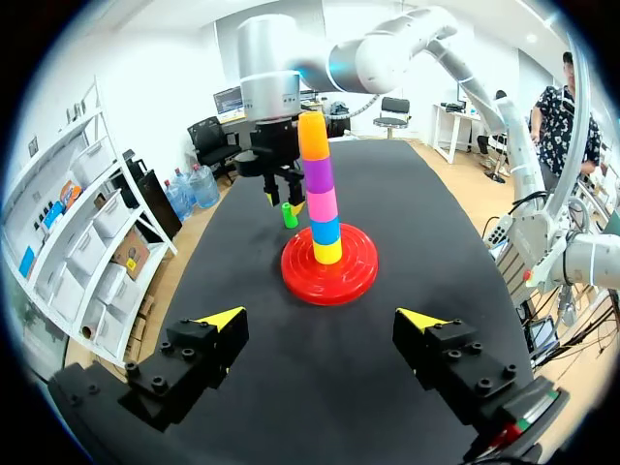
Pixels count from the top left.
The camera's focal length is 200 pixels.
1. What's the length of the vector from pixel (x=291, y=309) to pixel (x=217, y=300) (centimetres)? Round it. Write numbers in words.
Fourteen centimetres
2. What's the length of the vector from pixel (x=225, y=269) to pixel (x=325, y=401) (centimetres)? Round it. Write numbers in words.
Thirty-one centimetres
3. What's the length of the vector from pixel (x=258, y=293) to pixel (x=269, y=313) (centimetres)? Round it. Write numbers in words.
Five centimetres
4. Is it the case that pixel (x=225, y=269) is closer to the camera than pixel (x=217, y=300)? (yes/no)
No
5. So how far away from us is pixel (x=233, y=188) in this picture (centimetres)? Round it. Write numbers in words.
Sixty-three centimetres
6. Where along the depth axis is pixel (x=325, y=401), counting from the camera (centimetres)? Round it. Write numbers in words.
Twenty centimetres
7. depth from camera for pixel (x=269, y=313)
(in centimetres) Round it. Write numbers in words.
Thirty-one centimetres
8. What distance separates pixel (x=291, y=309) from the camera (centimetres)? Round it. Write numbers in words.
Thirty-one centimetres
